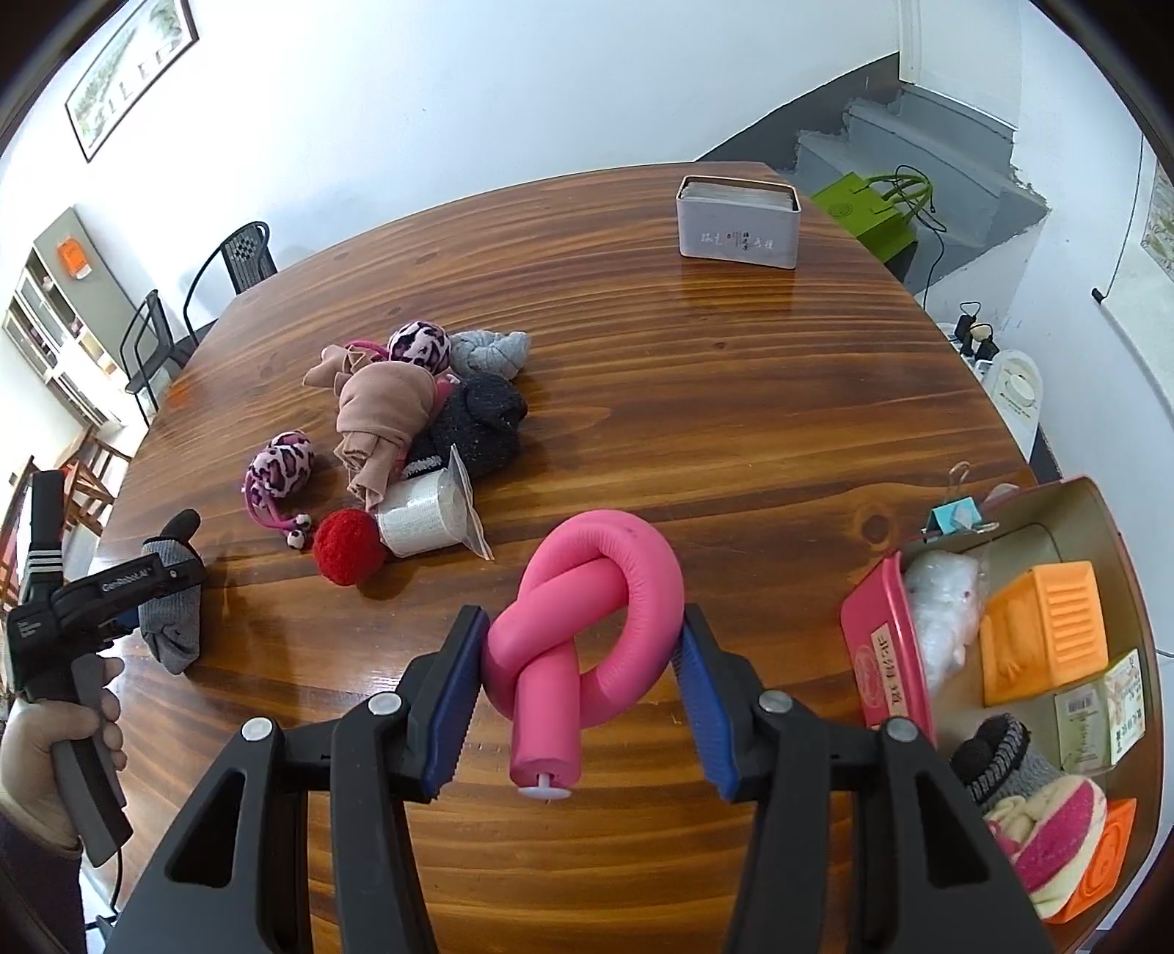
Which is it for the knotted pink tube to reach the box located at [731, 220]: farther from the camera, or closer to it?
Farther.
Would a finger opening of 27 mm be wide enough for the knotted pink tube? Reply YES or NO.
NO.
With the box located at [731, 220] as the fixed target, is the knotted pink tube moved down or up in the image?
Up.
